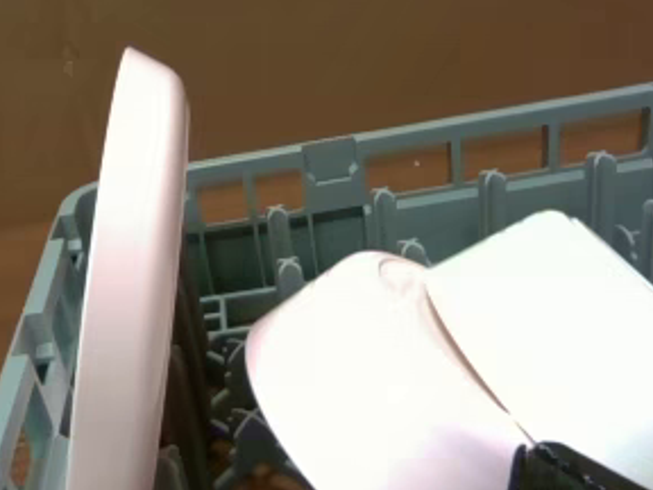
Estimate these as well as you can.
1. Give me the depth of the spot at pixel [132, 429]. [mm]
About 186 millimeters
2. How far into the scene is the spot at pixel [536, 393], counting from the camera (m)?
About 0.222 meters
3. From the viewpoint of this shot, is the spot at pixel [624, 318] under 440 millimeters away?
Yes
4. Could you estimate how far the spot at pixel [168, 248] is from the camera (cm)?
About 19.0 centimeters
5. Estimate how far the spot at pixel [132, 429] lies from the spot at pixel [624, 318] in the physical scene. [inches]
About 5.6 inches
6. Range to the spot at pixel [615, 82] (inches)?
About 24.8 inches
